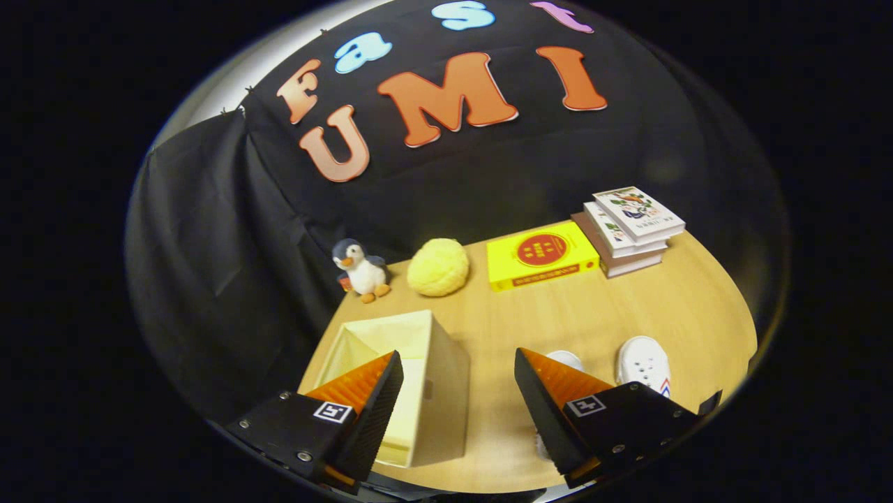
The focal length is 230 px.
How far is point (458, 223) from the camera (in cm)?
80.9
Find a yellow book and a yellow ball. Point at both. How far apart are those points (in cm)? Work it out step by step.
Yellow book: at (540, 256), depth ~ 50.7 cm
Yellow ball: at (438, 267), depth ~ 53.2 cm
Difference across the image ~ 23.9 cm
Depth difference = 53.2 - 50.7 = 2.5 cm
Straight-line distance = sqrt(difference across the image**2 + depth difference**2) = sqrt(23.9**2 + 2.5**2) = 24.0 cm
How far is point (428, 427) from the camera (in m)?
0.188
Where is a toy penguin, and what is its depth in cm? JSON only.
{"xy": [361, 270], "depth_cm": 64.6}
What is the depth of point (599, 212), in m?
0.510
